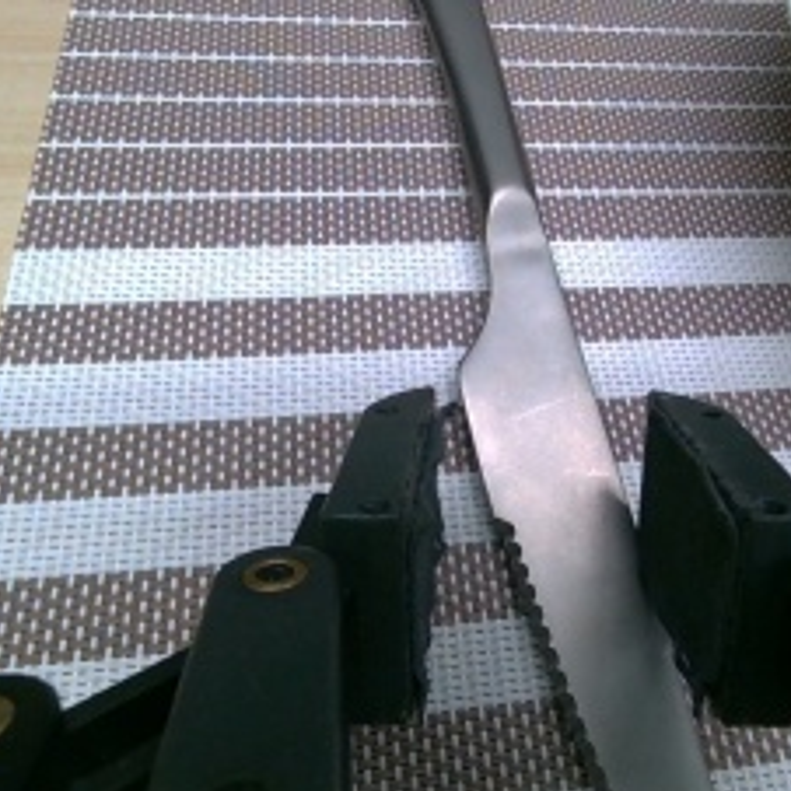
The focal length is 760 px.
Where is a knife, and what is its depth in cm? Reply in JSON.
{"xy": [547, 467], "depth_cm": 11.5}
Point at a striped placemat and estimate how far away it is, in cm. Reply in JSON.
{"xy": [246, 292], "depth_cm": 12.7}
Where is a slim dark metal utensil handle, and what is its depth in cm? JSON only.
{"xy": [481, 113], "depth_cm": 15.0}
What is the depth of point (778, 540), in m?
0.070
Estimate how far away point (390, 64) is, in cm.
15.9
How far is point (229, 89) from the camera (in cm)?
15.0
